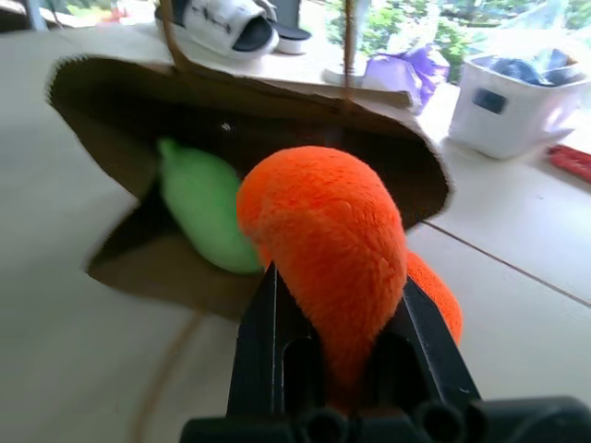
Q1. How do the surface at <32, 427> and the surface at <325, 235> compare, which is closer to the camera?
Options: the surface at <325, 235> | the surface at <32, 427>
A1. the surface at <325, 235>

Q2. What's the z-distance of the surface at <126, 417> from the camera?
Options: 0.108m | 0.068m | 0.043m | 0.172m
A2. 0.172m

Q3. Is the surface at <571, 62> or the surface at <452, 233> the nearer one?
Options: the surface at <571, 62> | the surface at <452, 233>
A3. the surface at <452, 233>

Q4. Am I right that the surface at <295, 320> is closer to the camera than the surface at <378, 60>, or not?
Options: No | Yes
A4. Yes

